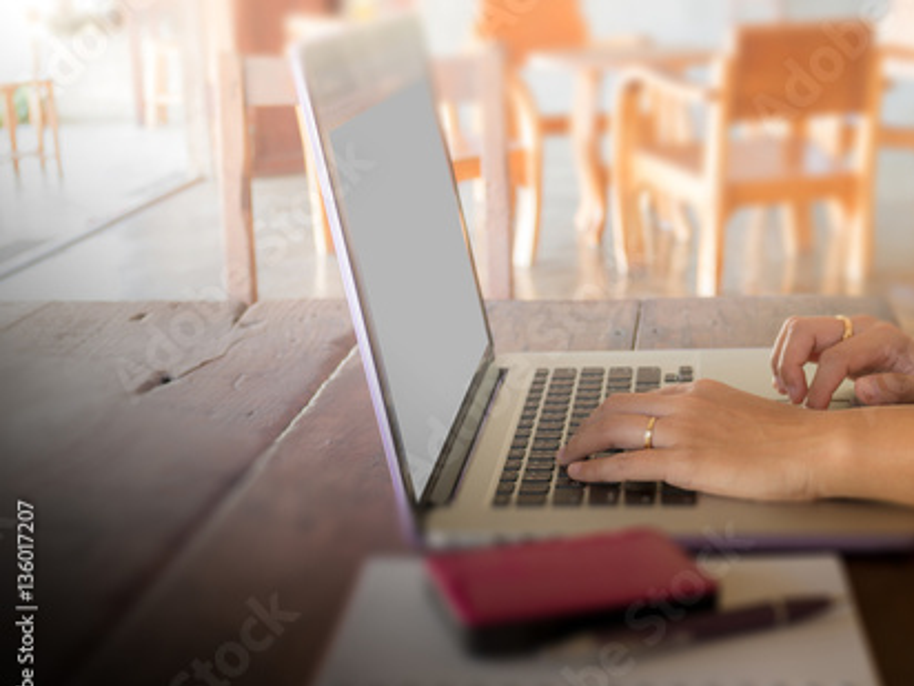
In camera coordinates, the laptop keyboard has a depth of 1066 millimeters.
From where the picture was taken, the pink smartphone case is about 745 millimeters away.
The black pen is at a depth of 751 millimeters.
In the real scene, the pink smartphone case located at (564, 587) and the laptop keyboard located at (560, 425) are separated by 326 millimeters, point to point.
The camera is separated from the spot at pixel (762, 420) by 1041 millimeters.
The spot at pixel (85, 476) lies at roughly 904 millimeters from the camera.
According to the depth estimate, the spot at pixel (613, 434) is 1007 millimeters from the camera.
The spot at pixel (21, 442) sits 888 millimeters from the camera.
